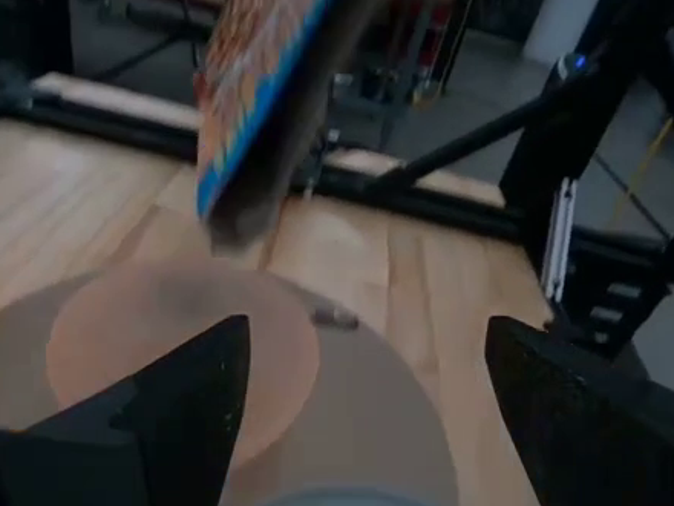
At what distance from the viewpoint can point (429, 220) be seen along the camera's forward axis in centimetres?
68.6

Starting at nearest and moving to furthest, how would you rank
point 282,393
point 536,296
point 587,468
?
point 587,468 → point 282,393 → point 536,296

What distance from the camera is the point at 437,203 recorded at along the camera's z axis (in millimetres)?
705

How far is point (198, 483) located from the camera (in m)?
0.076

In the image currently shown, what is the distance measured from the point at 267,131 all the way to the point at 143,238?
1.116 ft

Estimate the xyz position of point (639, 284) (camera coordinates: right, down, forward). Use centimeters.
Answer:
(42.7, 4.4, 70.1)

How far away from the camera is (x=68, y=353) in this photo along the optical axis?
1.026 feet

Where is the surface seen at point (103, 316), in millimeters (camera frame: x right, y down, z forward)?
(-169, 46, 355)

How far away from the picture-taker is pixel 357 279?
1.766 feet

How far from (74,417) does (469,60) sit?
5.788 metres

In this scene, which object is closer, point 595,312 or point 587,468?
point 587,468

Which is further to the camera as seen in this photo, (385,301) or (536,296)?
(536,296)

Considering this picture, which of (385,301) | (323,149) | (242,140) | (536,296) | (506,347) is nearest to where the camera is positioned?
(506,347)

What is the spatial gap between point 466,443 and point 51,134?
0.620 metres

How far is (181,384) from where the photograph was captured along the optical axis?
0.236 ft

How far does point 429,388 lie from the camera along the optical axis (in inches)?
17.06

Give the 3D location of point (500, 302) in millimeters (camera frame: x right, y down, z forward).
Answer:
(187, 57, 571)

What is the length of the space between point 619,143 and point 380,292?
176.42 inches

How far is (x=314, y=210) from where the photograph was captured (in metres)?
0.638

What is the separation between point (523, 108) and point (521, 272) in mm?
203

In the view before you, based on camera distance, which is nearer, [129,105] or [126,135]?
[126,135]

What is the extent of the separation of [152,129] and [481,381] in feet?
1.761

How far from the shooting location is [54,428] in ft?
0.193
